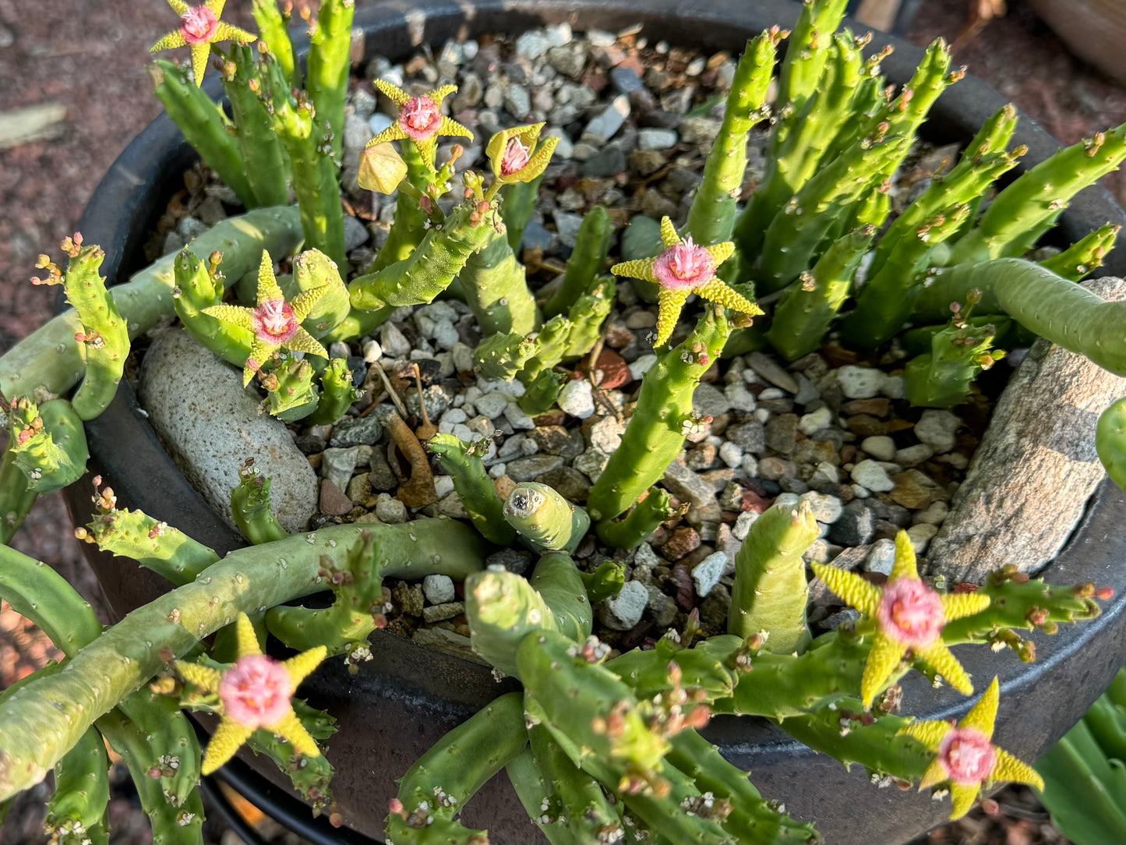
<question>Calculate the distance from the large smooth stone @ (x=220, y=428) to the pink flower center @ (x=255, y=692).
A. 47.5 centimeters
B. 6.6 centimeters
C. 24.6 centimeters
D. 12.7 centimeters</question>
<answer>D</answer>
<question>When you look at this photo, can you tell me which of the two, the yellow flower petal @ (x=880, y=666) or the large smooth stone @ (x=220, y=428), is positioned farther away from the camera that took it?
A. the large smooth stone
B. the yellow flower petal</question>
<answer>A</answer>
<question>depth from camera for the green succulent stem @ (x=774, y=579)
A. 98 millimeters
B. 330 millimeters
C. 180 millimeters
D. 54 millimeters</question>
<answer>B</answer>
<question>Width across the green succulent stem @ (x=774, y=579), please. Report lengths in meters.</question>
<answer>0.017 meters</answer>
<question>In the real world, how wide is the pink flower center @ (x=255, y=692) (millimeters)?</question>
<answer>14 millimeters</answer>
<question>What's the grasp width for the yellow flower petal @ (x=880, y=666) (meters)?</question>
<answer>0.006 meters</answer>
